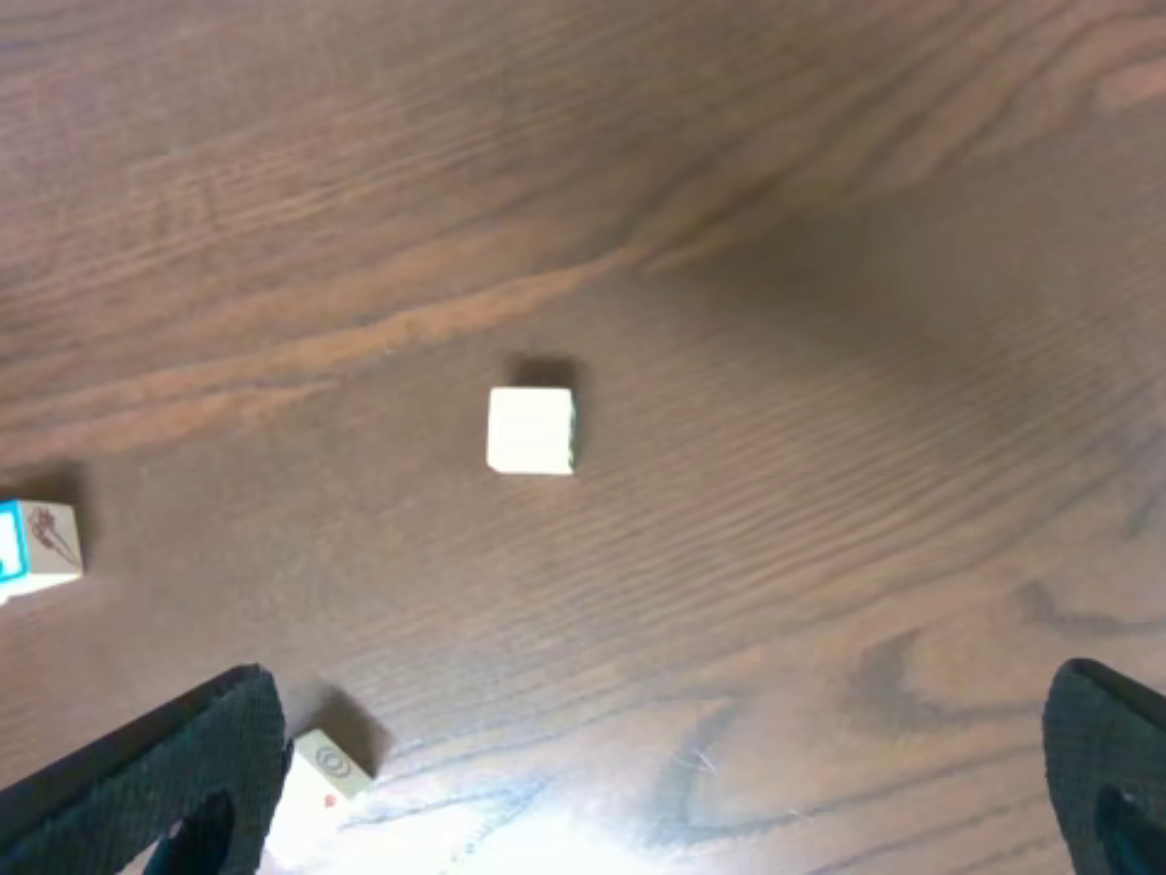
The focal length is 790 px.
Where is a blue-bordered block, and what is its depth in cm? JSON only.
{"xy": [13, 543], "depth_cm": 28.7}
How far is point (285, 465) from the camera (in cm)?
32.6
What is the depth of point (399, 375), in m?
0.334
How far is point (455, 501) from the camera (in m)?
0.325
